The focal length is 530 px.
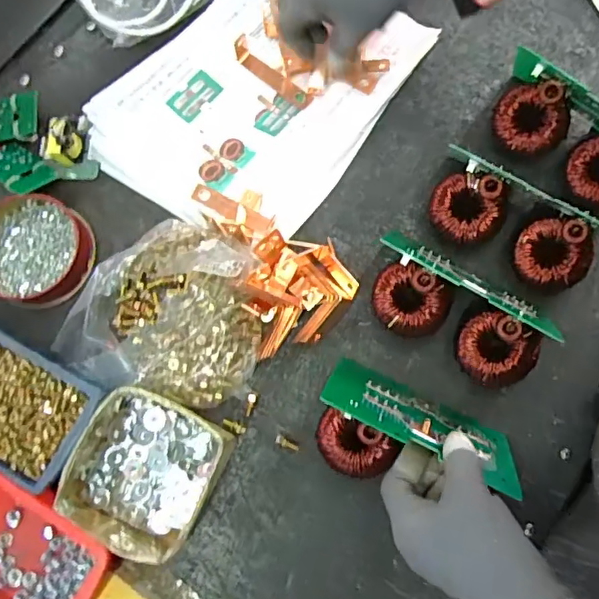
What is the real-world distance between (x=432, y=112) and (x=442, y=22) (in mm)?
108

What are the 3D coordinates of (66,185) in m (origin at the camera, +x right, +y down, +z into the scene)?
(-0.225, -0.110, 0.527)

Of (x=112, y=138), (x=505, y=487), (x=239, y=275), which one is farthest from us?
(x=112, y=138)

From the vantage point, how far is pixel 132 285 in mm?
506

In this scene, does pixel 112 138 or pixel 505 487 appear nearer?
pixel 505 487

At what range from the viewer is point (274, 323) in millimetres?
497

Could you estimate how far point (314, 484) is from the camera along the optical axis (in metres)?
0.465

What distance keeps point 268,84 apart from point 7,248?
0.299 metres

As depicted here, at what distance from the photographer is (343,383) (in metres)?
0.432

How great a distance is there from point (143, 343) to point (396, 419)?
239mm

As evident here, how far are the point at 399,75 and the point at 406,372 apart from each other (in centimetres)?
30.3

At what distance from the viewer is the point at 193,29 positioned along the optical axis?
553 millimetres

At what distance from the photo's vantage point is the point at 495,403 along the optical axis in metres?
0.470

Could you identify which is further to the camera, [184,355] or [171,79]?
[171,79]

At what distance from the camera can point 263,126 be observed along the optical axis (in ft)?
1.766

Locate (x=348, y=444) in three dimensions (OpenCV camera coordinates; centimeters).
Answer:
(4.1, 12.1, 44.4)

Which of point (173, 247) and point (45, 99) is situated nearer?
point (173, 247)

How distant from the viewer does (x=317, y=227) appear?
0.513 metres

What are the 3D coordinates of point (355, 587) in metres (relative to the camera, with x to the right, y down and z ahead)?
(0.047, 0.240, 0.445)

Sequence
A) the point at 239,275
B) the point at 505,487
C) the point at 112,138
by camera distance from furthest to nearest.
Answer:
the point at 112,138
the point at 239,275
the point at 505,487

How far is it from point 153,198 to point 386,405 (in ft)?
0.987

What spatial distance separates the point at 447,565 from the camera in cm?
33.4

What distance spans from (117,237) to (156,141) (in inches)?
4.04
